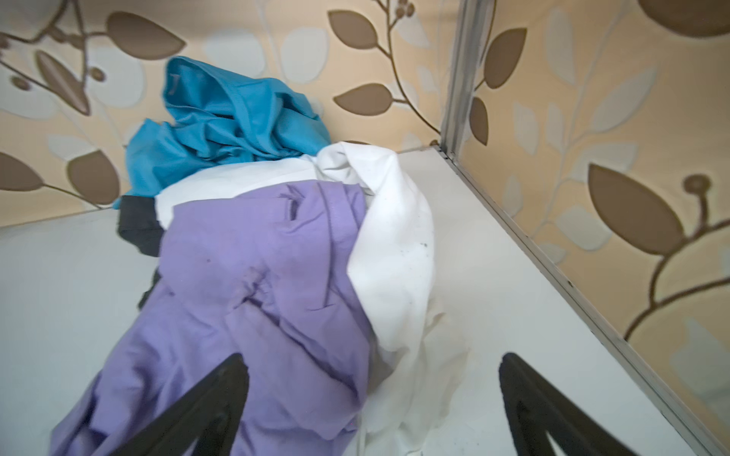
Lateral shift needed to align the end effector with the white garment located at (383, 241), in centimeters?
right: 1.3 cm
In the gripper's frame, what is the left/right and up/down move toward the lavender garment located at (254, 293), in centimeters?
left: 9.8 cm and down: 6.4 cm
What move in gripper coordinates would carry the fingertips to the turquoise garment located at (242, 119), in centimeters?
left: 15.6 cm, up: 5.1 cm and forward: 27.6 cm
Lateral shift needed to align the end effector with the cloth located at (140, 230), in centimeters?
left: 25.4 cm
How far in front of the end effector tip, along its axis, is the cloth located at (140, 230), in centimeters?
approximately 19.1 cm
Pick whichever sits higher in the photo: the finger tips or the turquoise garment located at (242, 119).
the turquoise garment located at (242, 119)
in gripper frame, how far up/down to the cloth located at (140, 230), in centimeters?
down: 4.8 cm
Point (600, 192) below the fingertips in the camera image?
no
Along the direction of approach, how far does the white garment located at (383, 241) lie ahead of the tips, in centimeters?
approximately 10.9 cm
